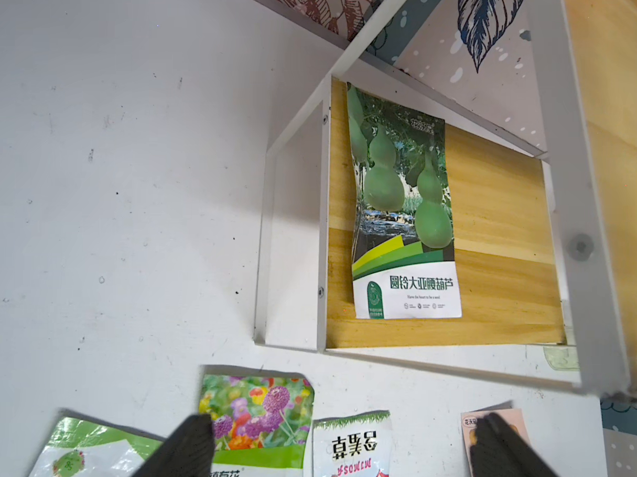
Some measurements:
With respect to the fingers, the gourd packet seen at (402, 213) is located on the right.
The camera sees the gourd packet seen at (402, 213) at a depth of 29 cm.
